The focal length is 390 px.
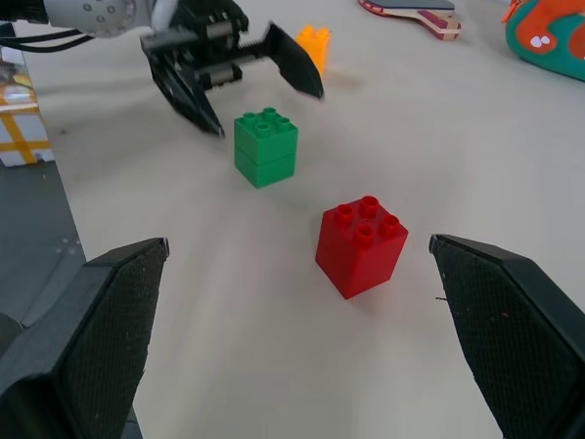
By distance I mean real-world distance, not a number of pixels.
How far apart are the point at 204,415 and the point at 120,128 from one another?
9.31 inches

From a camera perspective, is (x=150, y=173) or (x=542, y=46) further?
(x=542, y=46)

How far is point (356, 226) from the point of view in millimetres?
182

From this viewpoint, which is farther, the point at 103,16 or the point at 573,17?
the point at 573,17

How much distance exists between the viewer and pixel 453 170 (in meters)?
0.295

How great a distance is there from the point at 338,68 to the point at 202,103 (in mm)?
229

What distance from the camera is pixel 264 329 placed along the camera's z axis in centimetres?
18.3

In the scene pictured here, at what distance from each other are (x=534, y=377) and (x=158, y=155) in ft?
0.878

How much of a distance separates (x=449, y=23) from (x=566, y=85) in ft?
0.559

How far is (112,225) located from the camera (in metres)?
0.226

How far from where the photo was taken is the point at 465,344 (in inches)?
3.49

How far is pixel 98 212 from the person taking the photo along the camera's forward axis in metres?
0.233

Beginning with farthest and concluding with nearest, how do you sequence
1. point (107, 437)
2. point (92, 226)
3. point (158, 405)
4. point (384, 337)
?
point (92, 226)
point (384, 337)
point (158, 405)
point (107, 437)

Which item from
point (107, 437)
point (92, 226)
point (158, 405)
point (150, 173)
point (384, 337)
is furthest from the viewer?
point (150, 173)

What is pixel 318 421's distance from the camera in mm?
154

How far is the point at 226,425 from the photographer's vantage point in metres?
0.150

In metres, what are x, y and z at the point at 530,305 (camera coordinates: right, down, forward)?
(0.041, 0.015, 0.067)

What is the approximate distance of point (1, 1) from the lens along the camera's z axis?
0.274 metres

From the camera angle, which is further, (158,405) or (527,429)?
(158,405)

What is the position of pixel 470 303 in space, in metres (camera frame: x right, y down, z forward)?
(0.040, 0.019, 0.086)

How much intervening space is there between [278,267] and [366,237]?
0.058 metres

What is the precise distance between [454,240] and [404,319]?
0.362 feet

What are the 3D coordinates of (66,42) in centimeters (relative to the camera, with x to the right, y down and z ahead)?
(-24.4, -19.1, 40.6)
